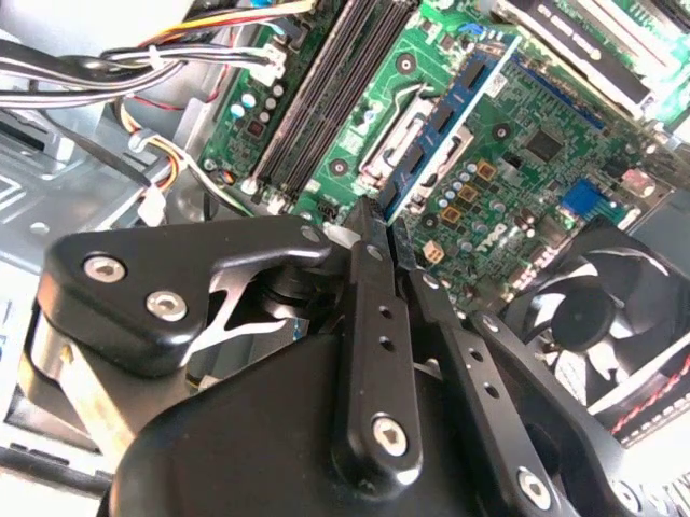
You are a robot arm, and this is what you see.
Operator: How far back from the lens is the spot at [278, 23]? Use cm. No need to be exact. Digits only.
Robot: 20
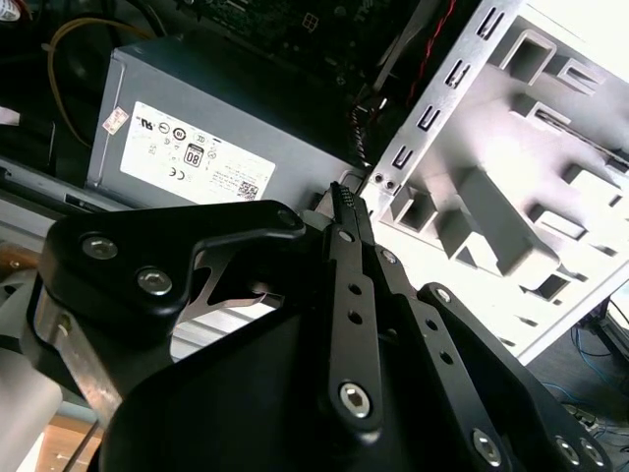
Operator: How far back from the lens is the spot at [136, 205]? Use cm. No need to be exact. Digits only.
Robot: 23
